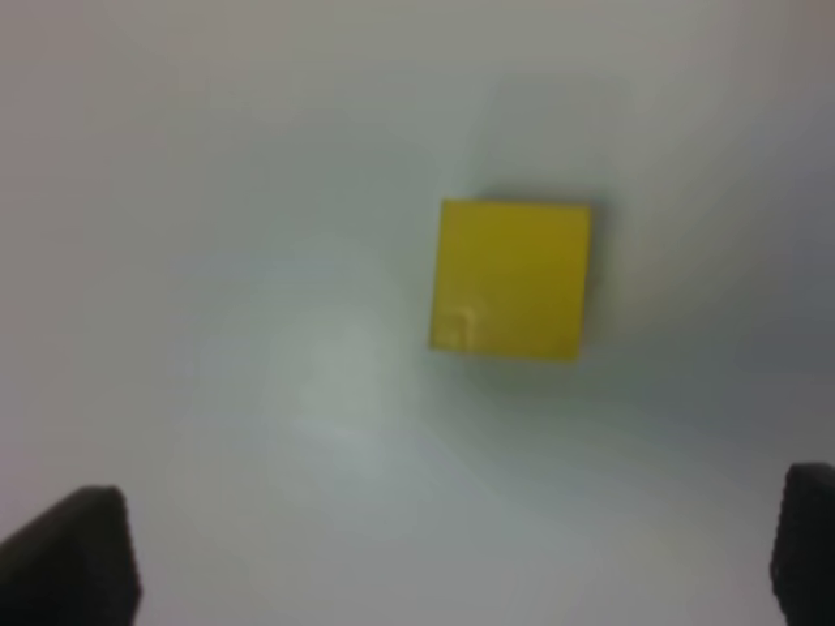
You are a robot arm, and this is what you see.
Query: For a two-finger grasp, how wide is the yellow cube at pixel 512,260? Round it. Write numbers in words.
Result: Four centimetres
